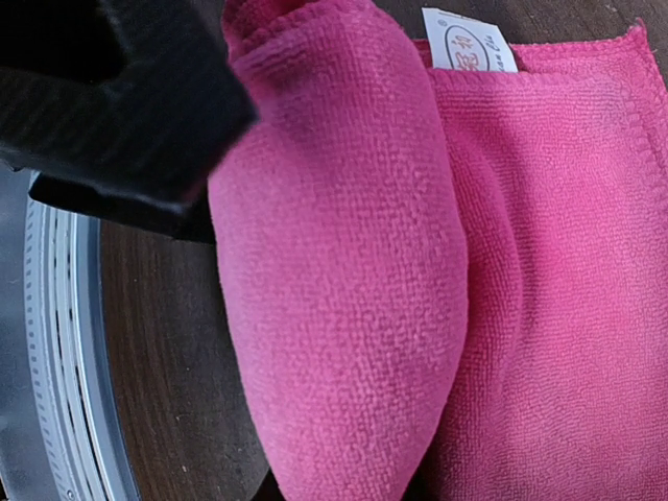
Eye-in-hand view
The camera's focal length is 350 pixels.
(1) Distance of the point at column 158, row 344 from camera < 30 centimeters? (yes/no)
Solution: yes
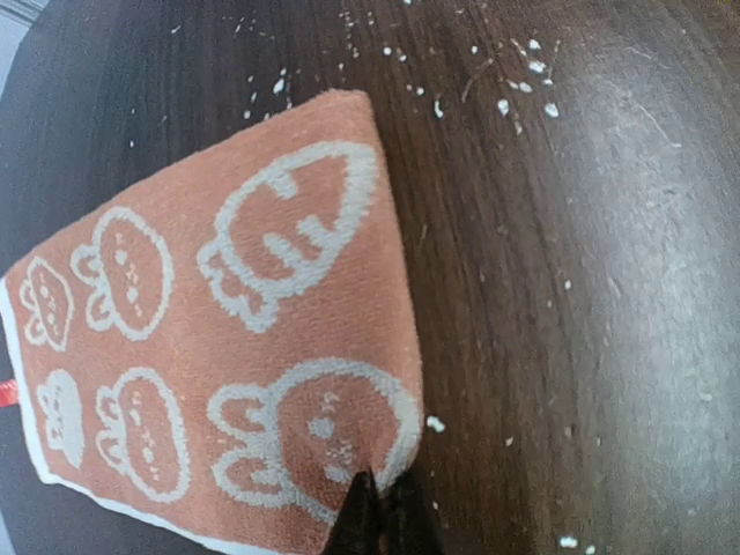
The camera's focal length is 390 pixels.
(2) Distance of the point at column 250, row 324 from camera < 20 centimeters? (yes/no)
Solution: yes
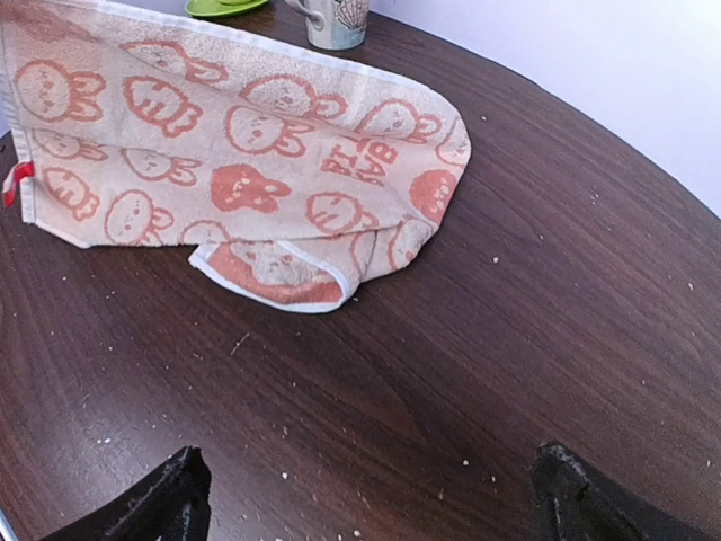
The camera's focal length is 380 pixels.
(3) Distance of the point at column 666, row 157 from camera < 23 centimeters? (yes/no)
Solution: no
